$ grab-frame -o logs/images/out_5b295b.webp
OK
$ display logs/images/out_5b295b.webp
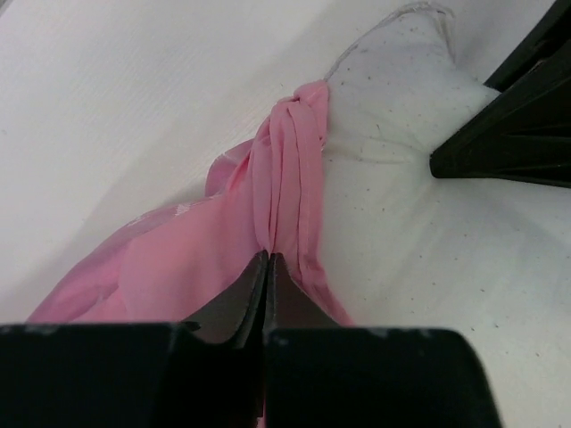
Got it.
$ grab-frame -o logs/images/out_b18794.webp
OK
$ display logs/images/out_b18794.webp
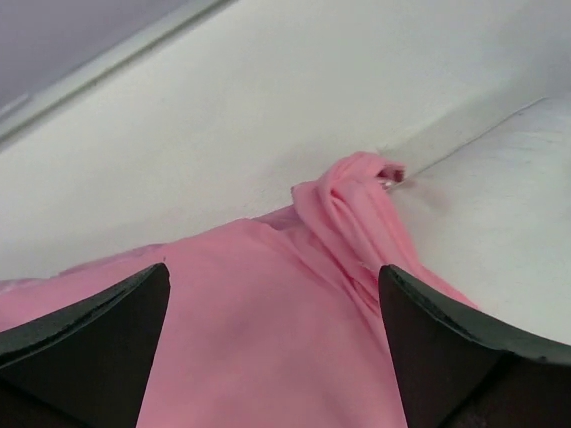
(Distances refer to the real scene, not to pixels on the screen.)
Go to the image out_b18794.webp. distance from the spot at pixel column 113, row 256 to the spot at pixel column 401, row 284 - 36.0 cm
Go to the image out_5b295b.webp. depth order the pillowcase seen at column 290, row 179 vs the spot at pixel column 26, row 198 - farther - the spot at pixel column 26, row 198
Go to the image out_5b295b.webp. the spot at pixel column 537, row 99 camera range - 14.5 cm
